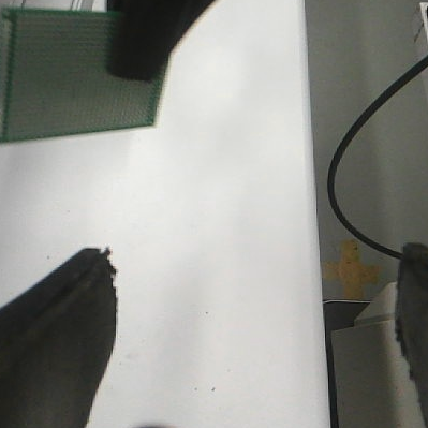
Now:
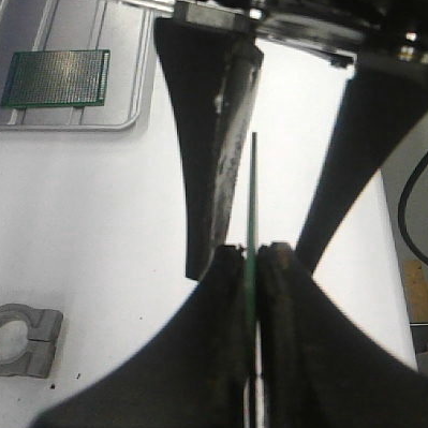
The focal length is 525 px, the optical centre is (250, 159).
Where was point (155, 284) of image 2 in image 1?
[67, 225]
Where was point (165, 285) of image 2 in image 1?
[76, 226]
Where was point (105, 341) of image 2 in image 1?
[7, 278]
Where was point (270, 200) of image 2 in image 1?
[198, 151]
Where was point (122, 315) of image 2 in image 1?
[29, 253]
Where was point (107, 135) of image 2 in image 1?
hidden
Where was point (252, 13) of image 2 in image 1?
out of view
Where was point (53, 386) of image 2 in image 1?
out of view
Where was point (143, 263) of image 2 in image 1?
[56, 203]
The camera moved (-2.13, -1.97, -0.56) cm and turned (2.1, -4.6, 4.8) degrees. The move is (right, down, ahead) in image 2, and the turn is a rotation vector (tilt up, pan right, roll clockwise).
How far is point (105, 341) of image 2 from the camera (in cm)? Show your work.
Match in image 1: (7, 278)
Lens distortion: small
With the camera's turn undone = (7, 278) rotated by (-2.1, 4.6, -4.8) degrees = (66, 312)
Disparity in x = 66 - 105 = -39 px
Pixels from centre = 66 - 250 = -184 px
Depth = (focal length * move right - pixels from centre * move ahead) / disparity = (525 * (-2.13) - (-184) * (-0.56)) / (-39) = (-1118.25 - 103.04) / (-39) = -1221.29 / (-39) = 31.3 cm
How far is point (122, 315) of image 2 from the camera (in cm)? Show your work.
Match in image 1: (29, 253)
Lens distortion: small
With the camera's turn undone = (29, 253) rotated by (-2.1, 4.6, -4.8) degrees = (85, 286)
Disparity in x = 85 - 122 = -37 px
Pixels from centre = 85 - 250 = -165 px
Depth = (focal length * move right - pixels from centre * move ahead) / disparity = (525 * (-2.13) - (-165) * (-0.56)) / (-37) = (-1118.25 - 92.4) / (-37) = -1210.65 / (-37) = 32.7 cm
